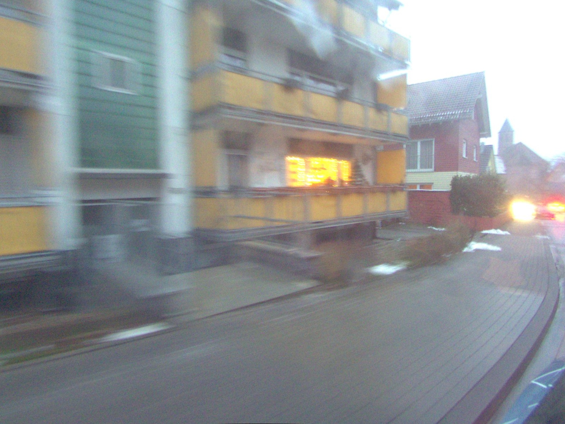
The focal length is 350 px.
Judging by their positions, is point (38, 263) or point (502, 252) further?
point (502, 252)

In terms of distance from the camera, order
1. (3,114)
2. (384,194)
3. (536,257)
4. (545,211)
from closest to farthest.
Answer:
1. (3,114)
2. (536,257)
3. (384,194)
4. (545,211)

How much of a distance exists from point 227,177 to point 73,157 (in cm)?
425

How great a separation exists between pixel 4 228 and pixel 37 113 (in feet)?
6.71

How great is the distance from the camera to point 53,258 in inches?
276

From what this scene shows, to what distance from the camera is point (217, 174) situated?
825 cm

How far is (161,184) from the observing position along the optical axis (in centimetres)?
898

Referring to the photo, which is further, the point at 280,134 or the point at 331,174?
the point at 331,174

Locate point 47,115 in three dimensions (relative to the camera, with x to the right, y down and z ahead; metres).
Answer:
(-4.02, -1.58, 5.75)

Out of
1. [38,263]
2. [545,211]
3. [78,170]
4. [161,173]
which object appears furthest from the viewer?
[545,211]

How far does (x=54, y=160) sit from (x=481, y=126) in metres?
29.6

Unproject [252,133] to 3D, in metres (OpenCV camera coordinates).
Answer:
(-0.92, -2.28, 10.51)

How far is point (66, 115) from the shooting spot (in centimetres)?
708

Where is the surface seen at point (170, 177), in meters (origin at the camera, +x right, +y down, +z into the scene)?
(-2.88, -0.85, 8.80)

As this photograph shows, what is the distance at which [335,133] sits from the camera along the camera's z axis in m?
11.5

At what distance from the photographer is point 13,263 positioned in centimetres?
539

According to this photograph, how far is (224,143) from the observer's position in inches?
390

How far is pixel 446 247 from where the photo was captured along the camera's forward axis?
32.8ft

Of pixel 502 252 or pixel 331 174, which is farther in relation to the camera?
pixel 331 174

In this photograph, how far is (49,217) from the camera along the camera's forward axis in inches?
227

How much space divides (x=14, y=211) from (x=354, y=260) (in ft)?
18.8

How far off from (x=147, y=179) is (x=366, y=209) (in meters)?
7.21

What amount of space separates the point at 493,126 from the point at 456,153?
940 centimetres
